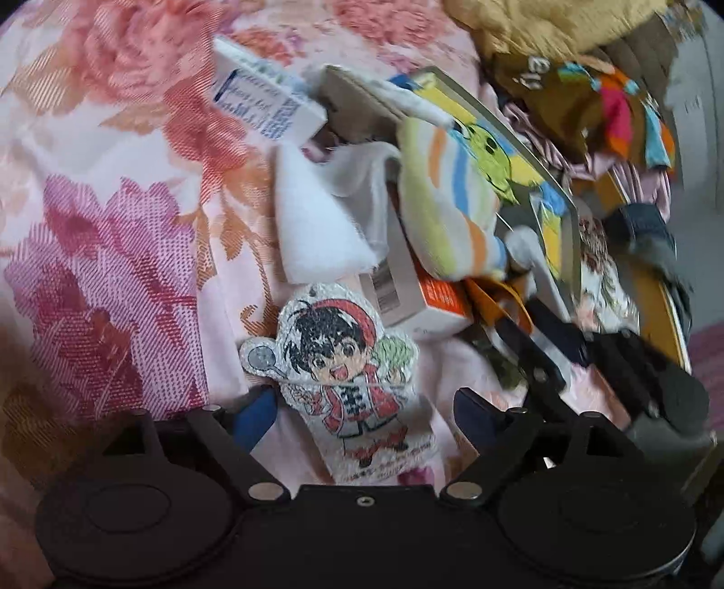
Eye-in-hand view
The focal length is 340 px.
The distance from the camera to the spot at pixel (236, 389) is 12 cm.
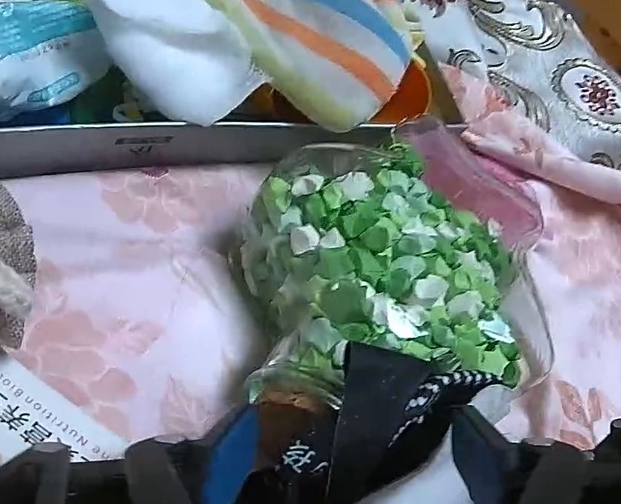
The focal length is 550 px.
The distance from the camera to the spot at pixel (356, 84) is 23 cm.
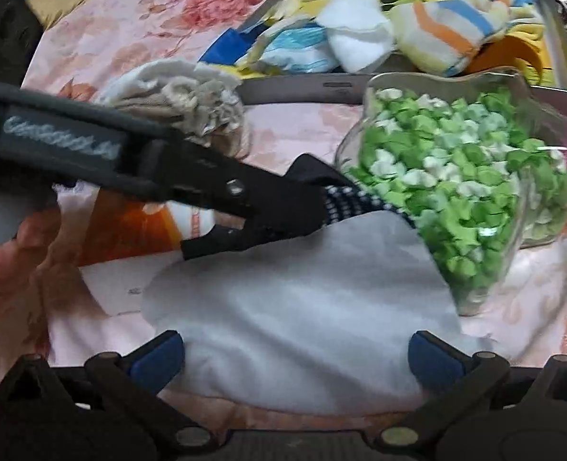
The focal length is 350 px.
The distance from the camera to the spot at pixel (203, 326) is 17 cm.
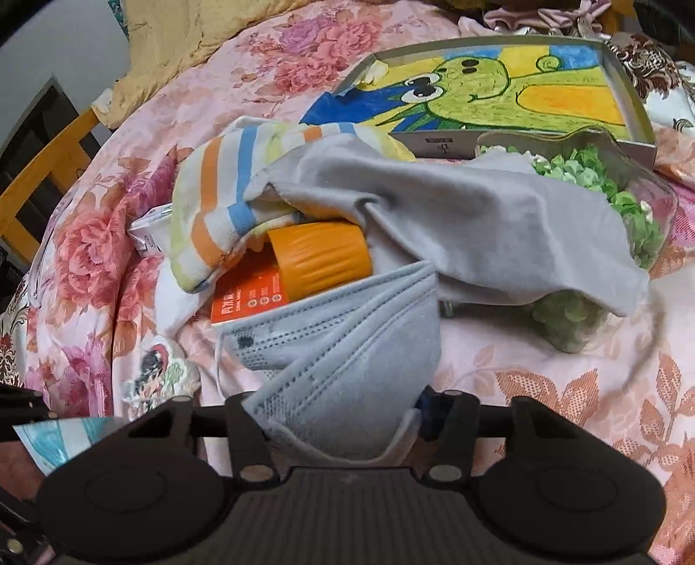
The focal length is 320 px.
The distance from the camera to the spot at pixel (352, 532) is 4 cm.
